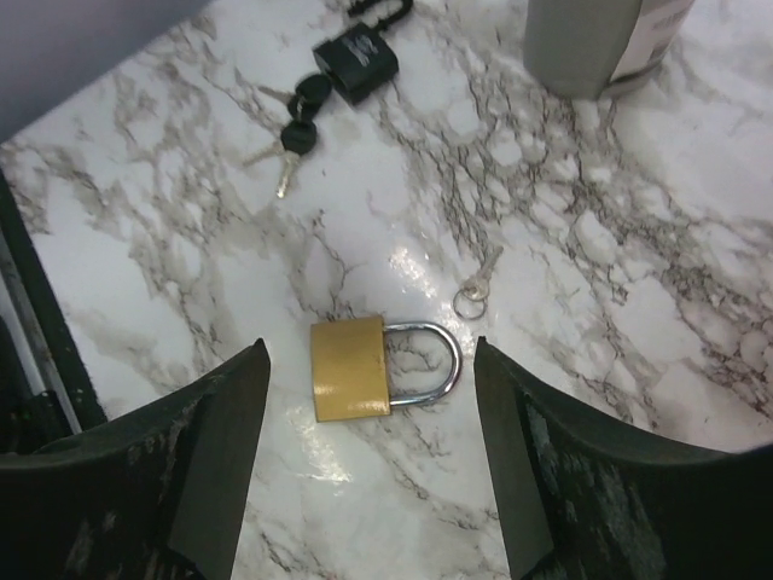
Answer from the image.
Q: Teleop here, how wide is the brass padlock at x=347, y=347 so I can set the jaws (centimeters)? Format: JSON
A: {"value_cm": 5.9}
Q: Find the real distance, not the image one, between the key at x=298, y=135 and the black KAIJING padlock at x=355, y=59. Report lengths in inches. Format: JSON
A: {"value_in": 2.8}
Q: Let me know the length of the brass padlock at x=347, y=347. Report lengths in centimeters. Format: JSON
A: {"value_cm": 9.9}
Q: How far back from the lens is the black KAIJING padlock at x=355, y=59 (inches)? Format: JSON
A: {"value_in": 14.3}
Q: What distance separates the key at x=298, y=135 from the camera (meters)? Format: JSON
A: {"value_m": 0.370}
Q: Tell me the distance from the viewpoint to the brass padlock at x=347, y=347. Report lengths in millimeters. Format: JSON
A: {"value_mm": 317}
